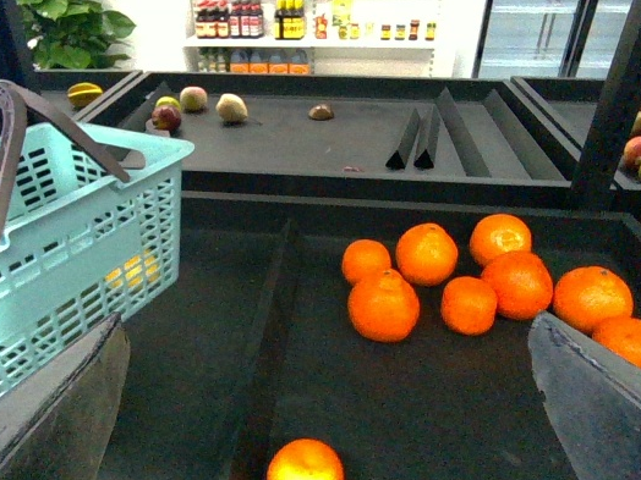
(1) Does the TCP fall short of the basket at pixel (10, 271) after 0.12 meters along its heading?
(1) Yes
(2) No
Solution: 1
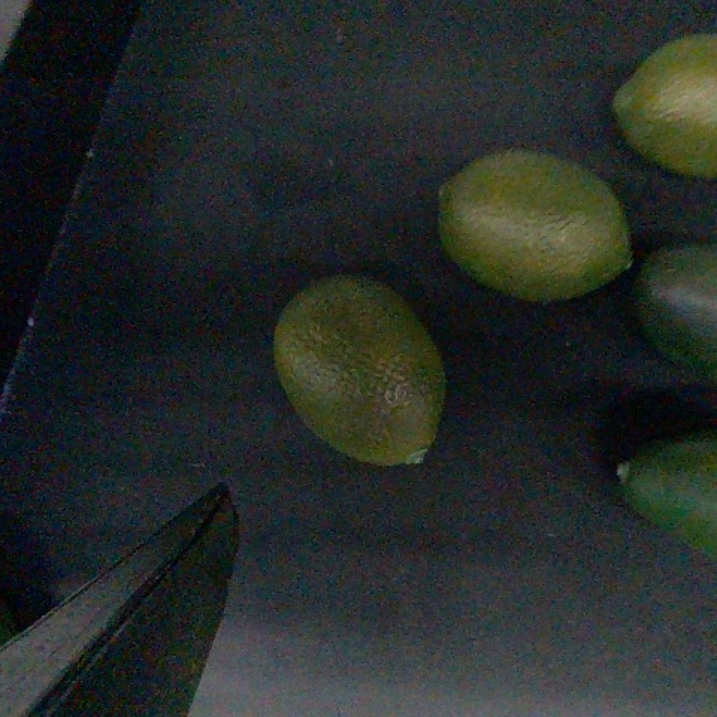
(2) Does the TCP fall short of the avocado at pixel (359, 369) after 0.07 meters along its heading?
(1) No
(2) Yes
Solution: 2
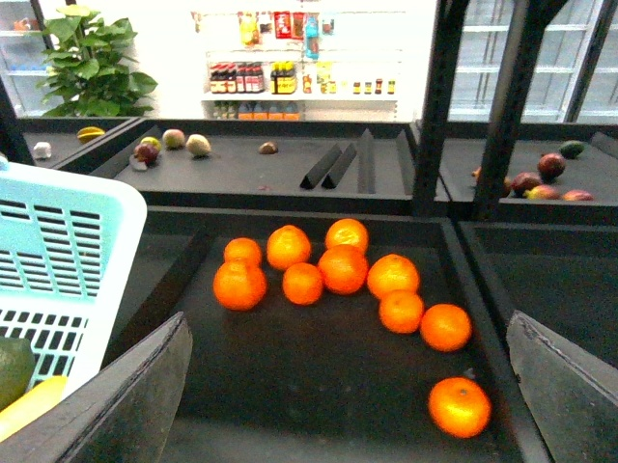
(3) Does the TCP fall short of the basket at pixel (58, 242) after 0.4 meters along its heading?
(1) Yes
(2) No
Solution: 2
